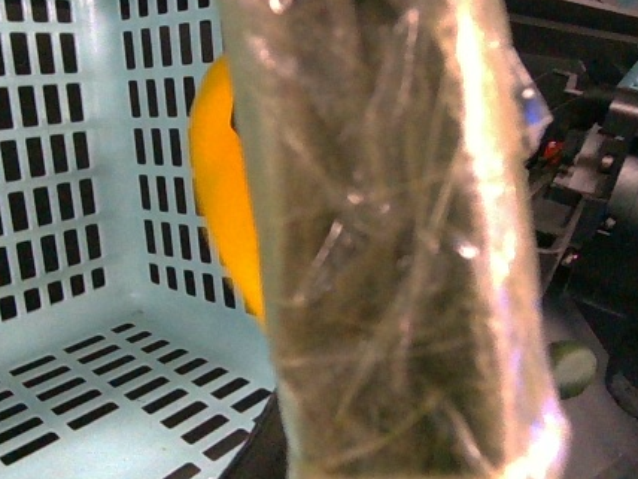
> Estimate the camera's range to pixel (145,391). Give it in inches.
11.9in or so.
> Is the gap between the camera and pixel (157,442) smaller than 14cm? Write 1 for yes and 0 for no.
0
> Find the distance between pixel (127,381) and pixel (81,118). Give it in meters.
~0.151m
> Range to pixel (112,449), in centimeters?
The camera is 26.8cm from pixel (112,449).
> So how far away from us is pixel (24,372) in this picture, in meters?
Depth: 0.317m.
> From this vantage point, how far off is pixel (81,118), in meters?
Somewhere near 0.339m.
